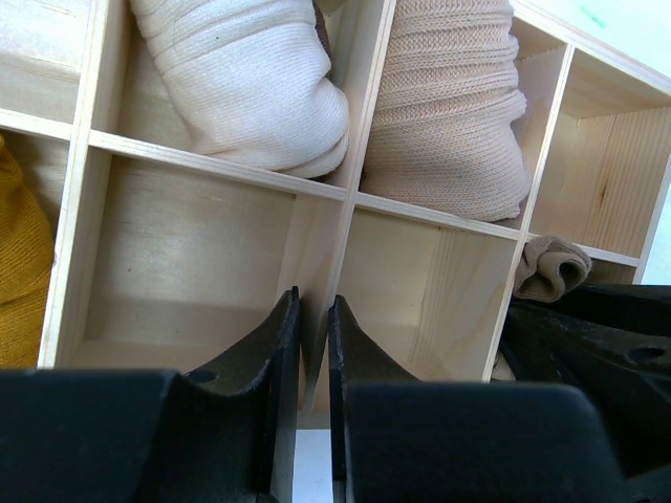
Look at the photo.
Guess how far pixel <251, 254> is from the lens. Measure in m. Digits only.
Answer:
0.165
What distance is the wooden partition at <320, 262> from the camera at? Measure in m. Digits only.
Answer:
0.136
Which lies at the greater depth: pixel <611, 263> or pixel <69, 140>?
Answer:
pixel <611, 263>
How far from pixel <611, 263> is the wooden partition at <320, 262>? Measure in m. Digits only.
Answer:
0.141
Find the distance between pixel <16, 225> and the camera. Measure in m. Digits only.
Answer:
0.125
